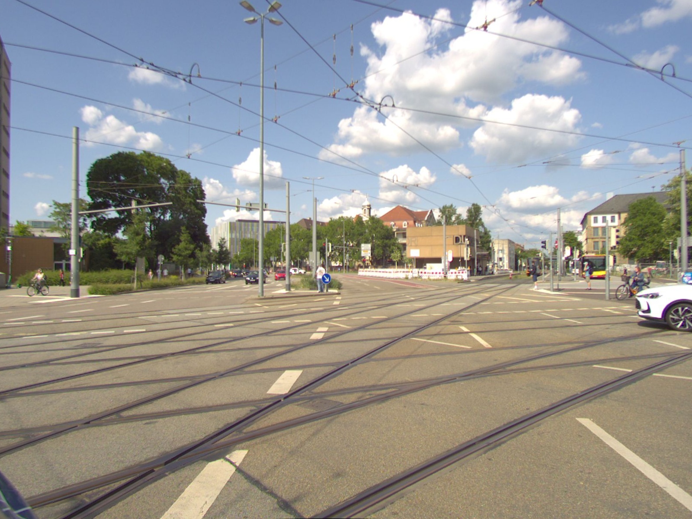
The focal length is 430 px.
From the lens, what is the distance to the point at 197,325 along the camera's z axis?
1228cm

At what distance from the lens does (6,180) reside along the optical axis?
2871 inches

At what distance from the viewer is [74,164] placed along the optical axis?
27.5m

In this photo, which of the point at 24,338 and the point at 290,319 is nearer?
the point at 24,338

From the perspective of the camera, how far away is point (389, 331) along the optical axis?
10.9 metres

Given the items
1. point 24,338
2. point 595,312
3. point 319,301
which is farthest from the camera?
point 319,301

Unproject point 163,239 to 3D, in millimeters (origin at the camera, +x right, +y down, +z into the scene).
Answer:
(-27303, -2931, 63495)

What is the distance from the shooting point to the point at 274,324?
12.5 m

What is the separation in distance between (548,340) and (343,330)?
4728 mm

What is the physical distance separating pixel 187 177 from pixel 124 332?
6899 cm

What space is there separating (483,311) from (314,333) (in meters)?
8.20

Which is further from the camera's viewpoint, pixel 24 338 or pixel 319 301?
pixel 319 301

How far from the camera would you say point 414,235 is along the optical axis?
67.8m

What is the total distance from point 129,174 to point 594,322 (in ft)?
218

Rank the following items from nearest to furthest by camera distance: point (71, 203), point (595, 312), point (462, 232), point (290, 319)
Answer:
point (290, 319) < point (595, 312) < point (71, 203) < point (462, 232)

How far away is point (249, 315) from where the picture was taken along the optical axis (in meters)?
15.1

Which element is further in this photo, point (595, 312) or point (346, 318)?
point (595, 312)

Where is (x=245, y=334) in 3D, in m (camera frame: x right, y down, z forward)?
(-2.44, 1.76, 10.42)

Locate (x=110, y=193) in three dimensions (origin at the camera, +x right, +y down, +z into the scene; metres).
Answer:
(-37.24, -10.07, 66.82)

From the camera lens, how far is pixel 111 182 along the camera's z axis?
6705 cm

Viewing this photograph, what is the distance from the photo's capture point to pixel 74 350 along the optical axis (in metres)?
8.48

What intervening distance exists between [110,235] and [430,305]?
61.9 m

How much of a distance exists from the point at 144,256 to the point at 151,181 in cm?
3387
